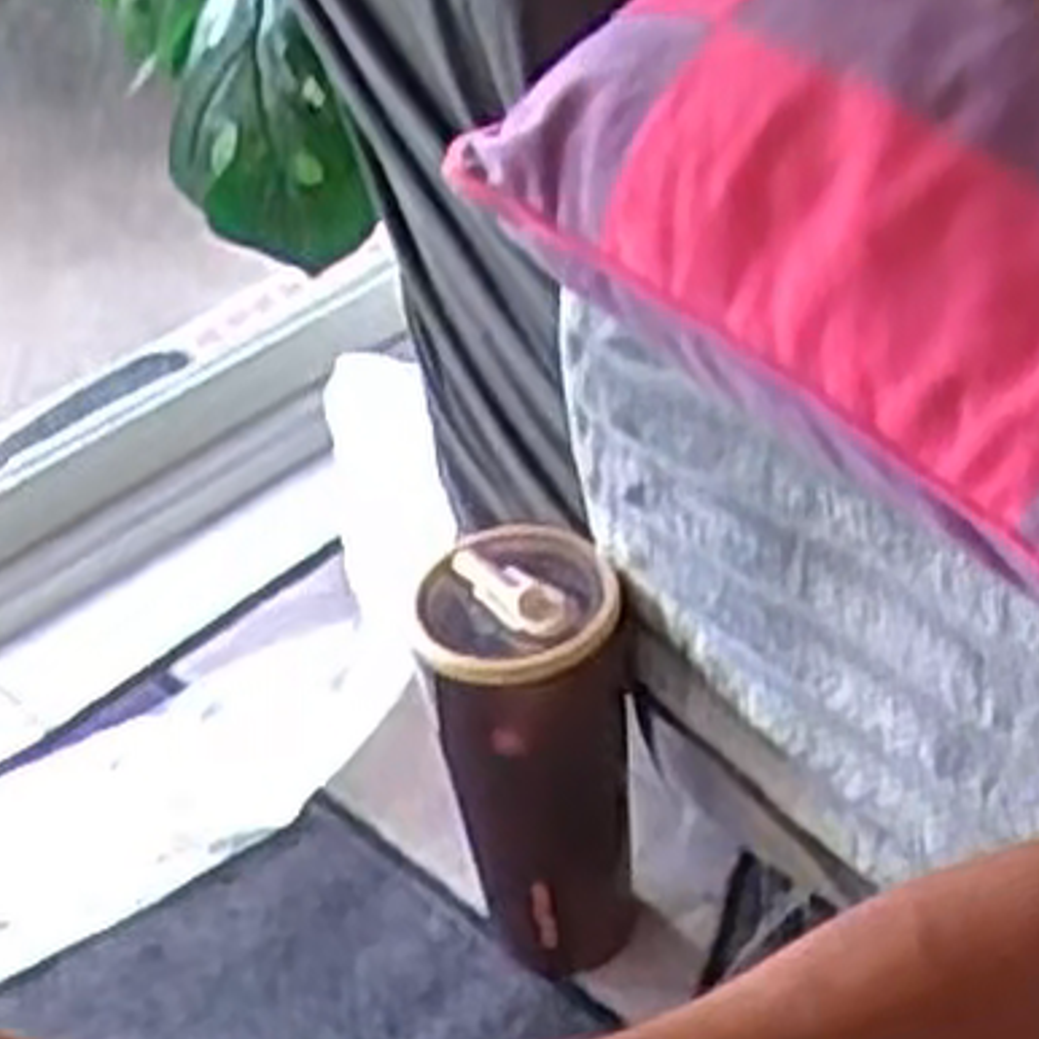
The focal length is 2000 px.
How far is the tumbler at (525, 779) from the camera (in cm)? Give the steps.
Opposite edges: (517, 525), (531, 971)
Real size ≈ 20.4 cm
Apparent size = √((531 - 517)² + (971 - 525)²) = 446 px
Depth = focal length · real size / apparent size = 2000 · 20.4 / 446 = 91.5 cm
